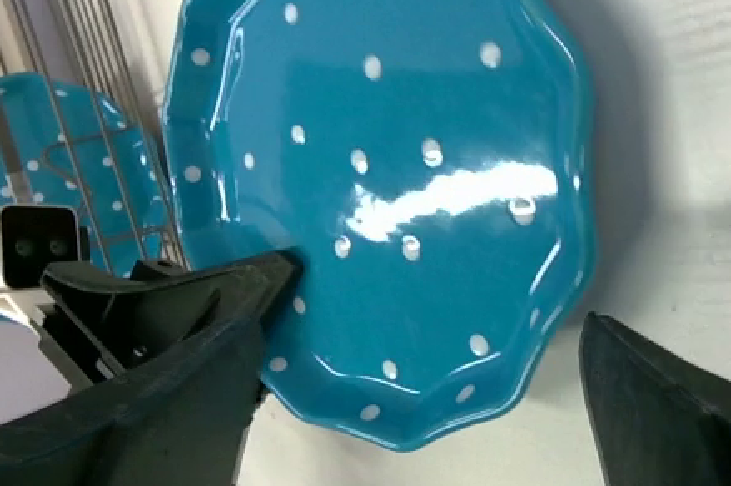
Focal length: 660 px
Check: the plate at pixel (380, 104) lies to the left of the end effector? (yes/no)
yes
fingertips to the plate at pixel (380, 104), forward component along the tool axis only? Answer in a sentence.
The approach depth from the fingertips to the plate at pixel (380, 104) is about 10.2 centimetres.
